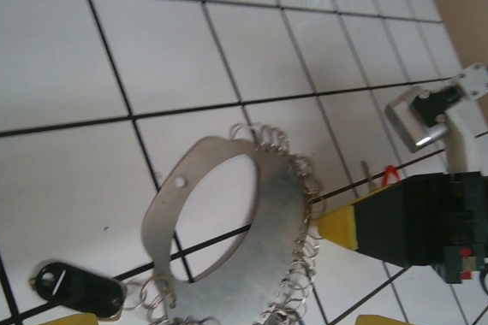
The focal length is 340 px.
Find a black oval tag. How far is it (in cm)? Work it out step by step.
Location: (77, 289)
Edges: (35, 275), (123, 304)
Span in pixels = √((123 − 35)² + (304 − 275)²) = 93 px
Real span ≈ 5.0 cm
Depth = focal length × real span / span in pixels = 340 × 5.0 / 93 = 18.3 cm
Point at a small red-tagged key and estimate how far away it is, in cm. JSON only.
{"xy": [388, 175], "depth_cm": 36.8}
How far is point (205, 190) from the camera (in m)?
0.250
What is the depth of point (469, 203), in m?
0.196
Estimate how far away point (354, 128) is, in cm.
36.3
